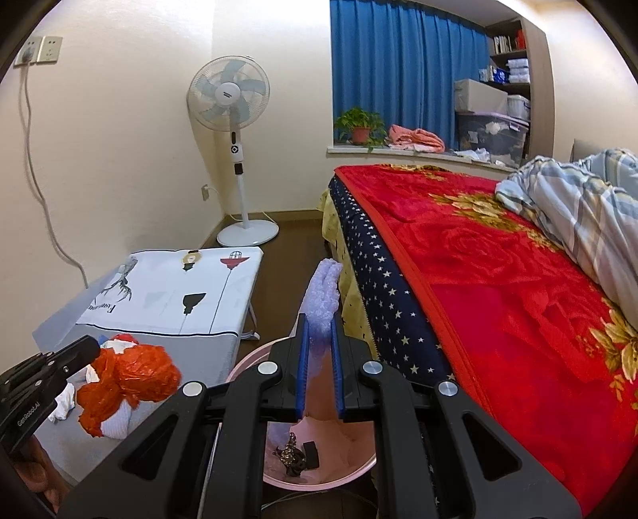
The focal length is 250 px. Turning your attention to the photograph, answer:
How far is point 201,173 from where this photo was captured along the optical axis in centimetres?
123.8

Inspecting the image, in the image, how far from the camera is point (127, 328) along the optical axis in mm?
388

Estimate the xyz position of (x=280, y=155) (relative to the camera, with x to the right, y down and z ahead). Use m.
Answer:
(-0.248, -0.691, 1.464)

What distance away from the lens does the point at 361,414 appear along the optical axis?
2.54 inches

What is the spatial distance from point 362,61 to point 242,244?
1.886 m

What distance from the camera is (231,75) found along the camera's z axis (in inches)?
35.90

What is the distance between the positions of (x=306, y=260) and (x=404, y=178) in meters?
0.671

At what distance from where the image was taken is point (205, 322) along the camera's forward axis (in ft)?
1.372

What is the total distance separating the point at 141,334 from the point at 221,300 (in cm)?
19.1

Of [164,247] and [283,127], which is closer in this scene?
[164,247]

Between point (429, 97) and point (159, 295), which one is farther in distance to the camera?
point (429, 97)

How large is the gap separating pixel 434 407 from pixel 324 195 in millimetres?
1184

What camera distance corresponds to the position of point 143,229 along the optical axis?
0.734 meters

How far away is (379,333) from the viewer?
0.347 metres

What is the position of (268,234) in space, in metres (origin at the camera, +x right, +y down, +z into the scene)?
(-0.302, -0.164, 1.444)

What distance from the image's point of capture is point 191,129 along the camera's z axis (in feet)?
3.461

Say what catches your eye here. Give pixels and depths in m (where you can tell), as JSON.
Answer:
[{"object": "pink bin", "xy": [239, 364]}, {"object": "standing fan", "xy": [235, 160], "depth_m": 1.257}, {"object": "orange bag", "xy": [132, 375], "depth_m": 0.142}, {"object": "purple foam net", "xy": [324, 294]}, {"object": "red blanket", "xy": [499, 280], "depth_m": 0.279}]

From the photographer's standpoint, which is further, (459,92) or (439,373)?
(459,92)
